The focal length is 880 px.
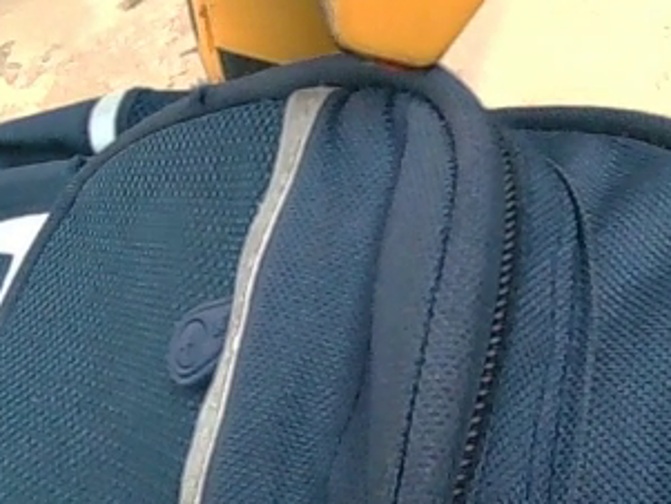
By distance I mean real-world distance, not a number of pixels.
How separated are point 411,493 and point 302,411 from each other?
0.028 meters

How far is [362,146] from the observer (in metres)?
0.121

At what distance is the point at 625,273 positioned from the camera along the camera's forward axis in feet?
0.356

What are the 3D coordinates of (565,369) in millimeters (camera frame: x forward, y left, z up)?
(100, -27, -14)

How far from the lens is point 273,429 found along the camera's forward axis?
0.360 feet

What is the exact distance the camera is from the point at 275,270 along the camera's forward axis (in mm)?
121

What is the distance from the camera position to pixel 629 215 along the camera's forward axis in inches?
4.53

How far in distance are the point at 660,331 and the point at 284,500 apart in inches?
1.98

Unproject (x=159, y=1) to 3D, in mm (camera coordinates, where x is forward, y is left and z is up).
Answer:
(500, 95, 134)

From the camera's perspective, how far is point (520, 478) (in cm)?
9.4

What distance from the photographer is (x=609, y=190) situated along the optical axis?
119mm

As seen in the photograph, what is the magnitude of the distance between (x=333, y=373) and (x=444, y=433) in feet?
0.085

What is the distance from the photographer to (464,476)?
0.090 metres

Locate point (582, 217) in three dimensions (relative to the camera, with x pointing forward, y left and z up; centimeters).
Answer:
(11.2, -3.2, 0.4)

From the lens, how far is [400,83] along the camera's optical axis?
0.118 m
